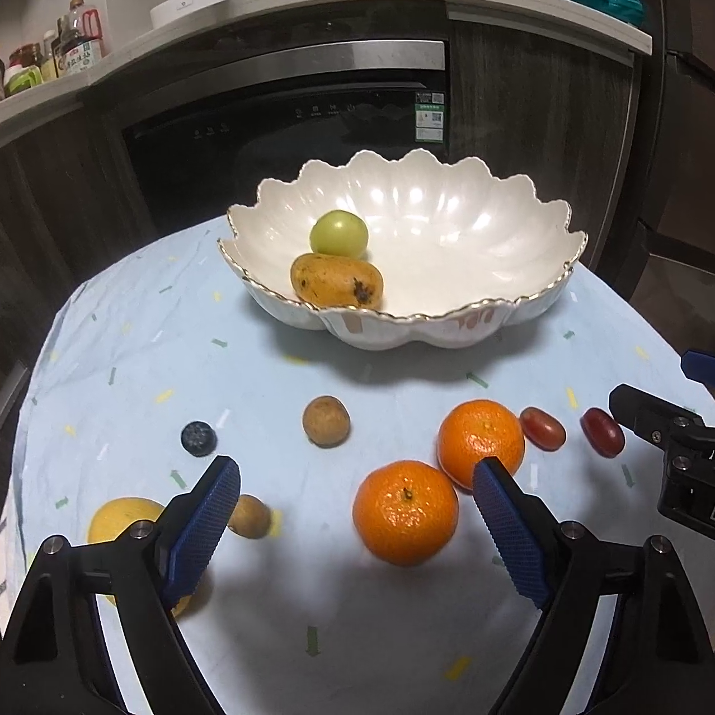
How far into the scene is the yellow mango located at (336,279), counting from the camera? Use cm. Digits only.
22
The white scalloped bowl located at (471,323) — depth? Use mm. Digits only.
162
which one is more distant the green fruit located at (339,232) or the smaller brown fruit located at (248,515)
green fruit
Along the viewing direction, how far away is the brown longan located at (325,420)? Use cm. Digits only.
17
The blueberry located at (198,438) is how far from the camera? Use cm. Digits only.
18
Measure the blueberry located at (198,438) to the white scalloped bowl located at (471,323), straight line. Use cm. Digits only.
16
